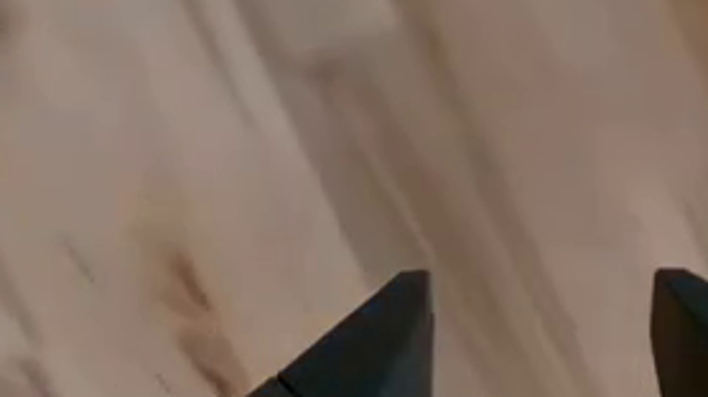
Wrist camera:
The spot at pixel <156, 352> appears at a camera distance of 254mm.
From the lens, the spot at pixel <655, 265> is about 269mm away.
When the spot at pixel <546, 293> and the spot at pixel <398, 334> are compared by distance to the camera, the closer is the spot at pixel <398, 334>.
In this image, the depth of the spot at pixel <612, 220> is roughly 267mm.
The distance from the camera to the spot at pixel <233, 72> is 255mm.
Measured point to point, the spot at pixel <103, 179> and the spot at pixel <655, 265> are 177mm apart.
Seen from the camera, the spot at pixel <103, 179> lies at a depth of 252mm.
